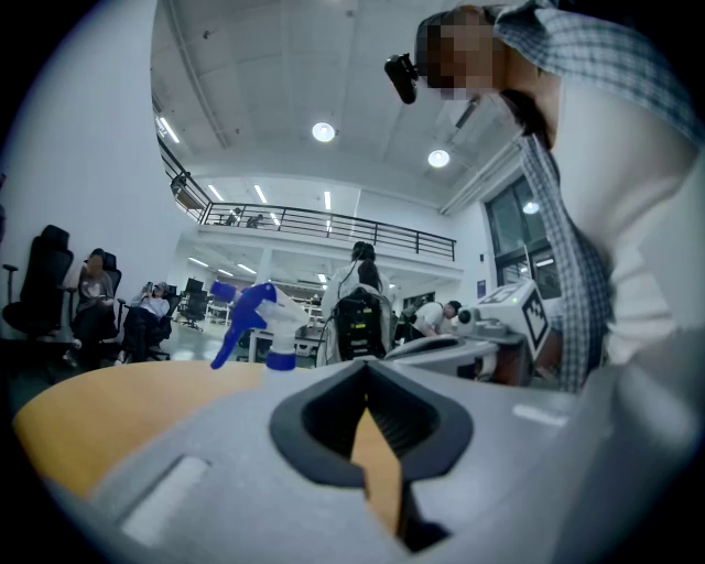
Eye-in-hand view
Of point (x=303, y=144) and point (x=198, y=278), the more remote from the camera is point (x=198, y=278).
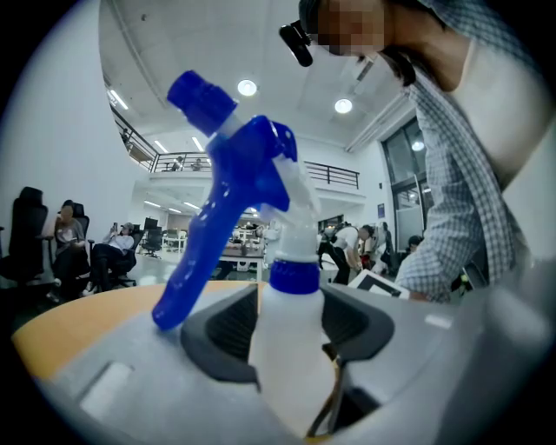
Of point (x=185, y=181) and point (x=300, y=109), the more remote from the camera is point (x=300, y=109).
